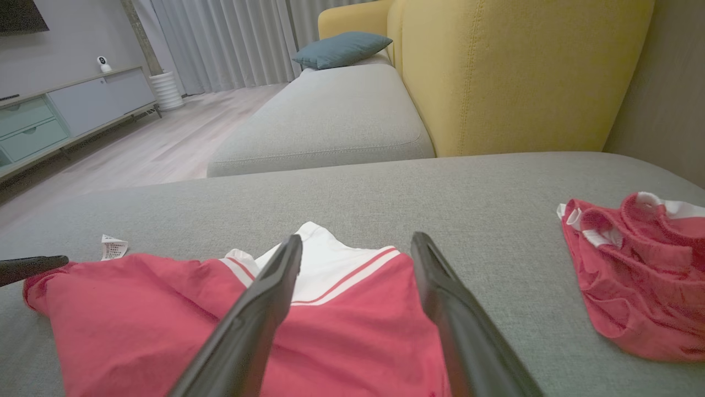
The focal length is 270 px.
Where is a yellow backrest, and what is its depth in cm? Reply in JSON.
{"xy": [515, 66], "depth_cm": 44.0}
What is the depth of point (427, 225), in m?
0.284
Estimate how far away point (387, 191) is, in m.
0.350
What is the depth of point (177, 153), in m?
1.801
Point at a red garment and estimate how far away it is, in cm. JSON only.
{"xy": [635, 243], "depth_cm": 18.4}
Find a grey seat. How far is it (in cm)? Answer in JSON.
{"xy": [481, 200], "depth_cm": 31.2}
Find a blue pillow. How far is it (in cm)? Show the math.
Location: (341, 50)
Edge pixels: (299, 63), (384, 36)
Span in the image = sqrt((384 - 299)^2 + (63 - 36)^2) = 89 px
Physical span: about 53.5 cm
Distance from the camera = focal length * physical span / span in the image = 270 * 53.5 / 89 = 162.3 cm
